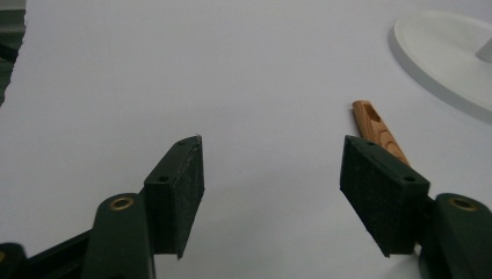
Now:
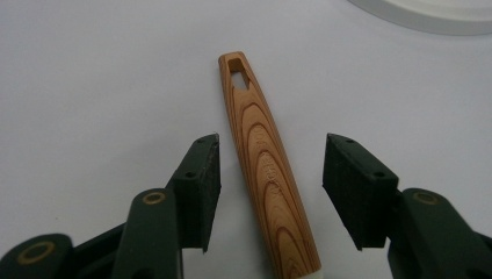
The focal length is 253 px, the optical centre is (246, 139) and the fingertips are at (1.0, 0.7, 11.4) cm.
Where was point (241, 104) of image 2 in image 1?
[377, 128]
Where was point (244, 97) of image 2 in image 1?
[378, 125]
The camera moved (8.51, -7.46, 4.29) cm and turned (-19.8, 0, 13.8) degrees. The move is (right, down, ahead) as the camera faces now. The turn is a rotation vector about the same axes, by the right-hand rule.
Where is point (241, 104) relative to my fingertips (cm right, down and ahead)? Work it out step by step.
Same point in image 1: (377, 128)
Lens distortion: small
With the camera's turn undone = (377, 128) rotated by (19.8, 0, -13.8) degrees = (372, 0)
Shift in x = 372 − 241 = 131 px
Pixels from centre = 372 − 246 = 126 px
Depth = (focal length × move right − pixels from centre × move ahead) ÷ shift = (253 × 8.51 − 126 × 4.29) ÷ 131 = (2153.03 − 540.54) ÷ 131 = 1612.49 ÷ 131 = 12.3 cm
Right of the camera = (x − centre x) × depth ÷ focal length = (241 − 246) × 12.3 ÷ 253 = -0.2 cm
Down from the camera = (y − centre y) × depth ÷ focal length = (104 − 139) × 12.3 ÷ 253 = -1.7 cm
Offset = (right, down, depth) − fingertips = (-0.2, -1.7, 12.3) − (1.0, 0.7, 11.4) = (-1.2, -2.4, 0.9) cm
Between the fingers? no
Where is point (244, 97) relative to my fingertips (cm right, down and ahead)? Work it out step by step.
Same point in image 1: (378, 125)
Lens distortion: small
With the camera's turn undone = (378, 125) rotated by (19.8, 0, -13.8) degrees = (373, -4)
Shift in x = 373 − 244 = 129 px
Pixels from centre = 373 − 246 = 127 px
Depth = (focal length × move right − pixels from centre × move ahead) ÷ shift = (253 × 8.51 − 127 × 4.29) ÷ 129 = (2153.03 − 544.83) ÷ 129 = 1608.2 ÷ 129 = 12.5 cm
Right of the camera = (x − centre x) × depth ÷ focal length = (244 − 246) × 12.5 ÷ 253 = -0.1 cm
Down from the camera = (y − centre y) × depth ÷ focal length = (97 − 139) × 12.5 ÷ 253 = -2.1 cm
Offset = (right, down, depth) − fingertips = (-0.1, -2.1, 12.5) − (1.0, 0.7, 11.4) = (-1.1, -2.8, 1.1) cm
Between the fingers? no
